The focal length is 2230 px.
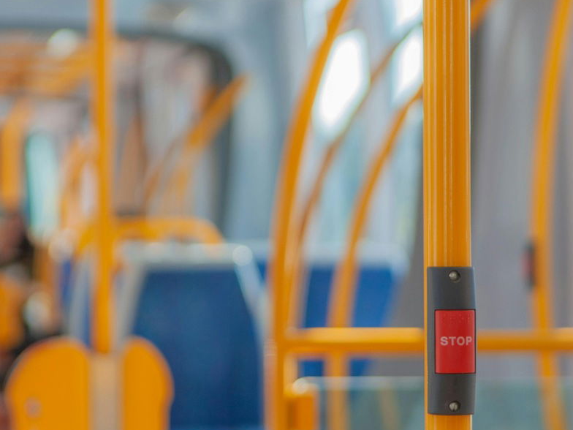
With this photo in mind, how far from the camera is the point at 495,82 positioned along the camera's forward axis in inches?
224

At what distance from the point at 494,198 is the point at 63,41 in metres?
9.62

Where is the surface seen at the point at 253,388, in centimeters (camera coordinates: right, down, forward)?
(-10, 52, 670)

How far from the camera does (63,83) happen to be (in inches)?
705

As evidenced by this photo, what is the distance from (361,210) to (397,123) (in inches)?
12.2

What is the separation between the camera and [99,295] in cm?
383

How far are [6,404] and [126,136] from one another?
13.9 ft

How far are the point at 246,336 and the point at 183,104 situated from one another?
27.2ft

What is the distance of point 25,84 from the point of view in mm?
17754

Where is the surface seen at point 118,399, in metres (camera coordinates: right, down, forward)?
(-0.30, 0.33, 3.97)

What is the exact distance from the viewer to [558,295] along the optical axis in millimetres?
5538

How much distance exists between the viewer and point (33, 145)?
111 ft

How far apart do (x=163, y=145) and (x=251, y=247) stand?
645 centimetres

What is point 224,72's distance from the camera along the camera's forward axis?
41.5ft

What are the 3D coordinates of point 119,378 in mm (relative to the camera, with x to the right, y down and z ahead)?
(-299, 292, 3984)

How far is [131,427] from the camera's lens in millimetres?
4003

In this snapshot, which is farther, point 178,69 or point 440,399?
point 178,69

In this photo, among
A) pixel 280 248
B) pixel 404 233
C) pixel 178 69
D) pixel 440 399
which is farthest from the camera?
pixel 178 69

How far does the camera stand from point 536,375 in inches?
220

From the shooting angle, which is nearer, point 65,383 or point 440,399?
point 440,399

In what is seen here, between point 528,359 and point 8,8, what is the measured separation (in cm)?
706

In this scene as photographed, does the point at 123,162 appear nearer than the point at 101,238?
No

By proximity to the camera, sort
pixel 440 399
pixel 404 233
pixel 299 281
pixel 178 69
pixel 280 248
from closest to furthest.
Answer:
pixel 440 399 → pixel 280 248 → pixel 299 281 → pixel 404 233 → pixel 178 69
